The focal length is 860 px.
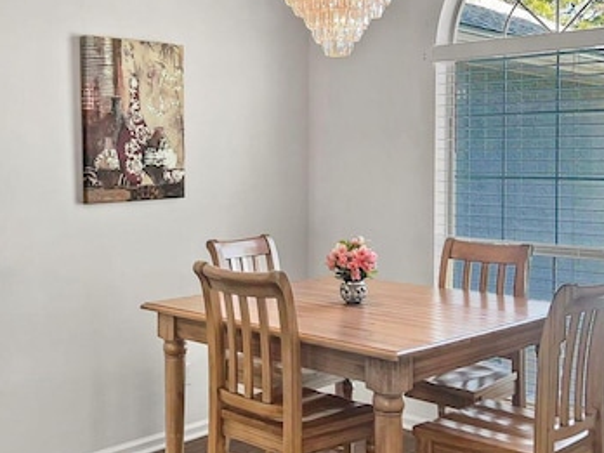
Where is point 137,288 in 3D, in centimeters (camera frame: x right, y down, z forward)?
(-77, 29, 399)

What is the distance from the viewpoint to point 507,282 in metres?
3.79

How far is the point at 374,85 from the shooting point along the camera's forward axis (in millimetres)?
4568

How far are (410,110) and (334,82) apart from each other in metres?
0.54

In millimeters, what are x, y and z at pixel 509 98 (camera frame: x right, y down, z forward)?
(989, -617, 4158)

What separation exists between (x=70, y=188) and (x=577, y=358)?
2210mm

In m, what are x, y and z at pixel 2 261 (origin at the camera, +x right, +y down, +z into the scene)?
(-1.23, 0.14, 3.45)

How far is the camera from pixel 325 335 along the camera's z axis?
2.58 metres

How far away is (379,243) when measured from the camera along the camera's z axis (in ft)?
15.1

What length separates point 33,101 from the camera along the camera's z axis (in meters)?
3.51

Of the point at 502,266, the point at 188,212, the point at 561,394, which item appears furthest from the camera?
the point at 188,212

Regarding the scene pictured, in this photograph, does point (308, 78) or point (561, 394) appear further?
point (308, 78)

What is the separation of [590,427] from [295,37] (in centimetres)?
287

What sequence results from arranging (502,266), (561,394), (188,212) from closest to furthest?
(561,394)
(502,266)
(188,212)

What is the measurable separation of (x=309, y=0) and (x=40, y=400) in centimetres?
202

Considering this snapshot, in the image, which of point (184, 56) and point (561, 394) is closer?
point (561, 394)

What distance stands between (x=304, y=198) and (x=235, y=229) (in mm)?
566

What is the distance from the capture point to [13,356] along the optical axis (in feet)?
11.5

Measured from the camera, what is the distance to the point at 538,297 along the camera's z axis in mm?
4149

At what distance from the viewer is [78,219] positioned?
3714mm

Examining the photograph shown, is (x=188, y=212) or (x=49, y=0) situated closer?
(x=49, y=0)

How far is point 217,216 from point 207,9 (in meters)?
1.04

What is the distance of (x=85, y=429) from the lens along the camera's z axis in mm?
3784
